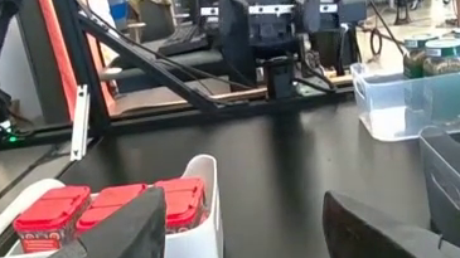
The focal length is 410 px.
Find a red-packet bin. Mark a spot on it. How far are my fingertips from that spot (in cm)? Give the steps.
Where the fingertips would meet: at (247, 207), depth ~ 10.9 cm
Red-packet bin: at (44, 222), depth ~ 33.2 cm
Forward = object depth - fingertip depth = 33.2 - 10.9 = 22.3 cm
Right of the fingertips ~ -14.3 cm
Down from the fingertips ~ 5.0 cm
Total distance = sqrt(forward**2 + right**2 + down**2) = sqrt(22.3**2 + (-14.3)**2 + 5.0**2) = 27.0 cm
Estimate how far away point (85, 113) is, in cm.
73.6
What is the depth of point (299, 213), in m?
0.424
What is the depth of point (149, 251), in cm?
9.0
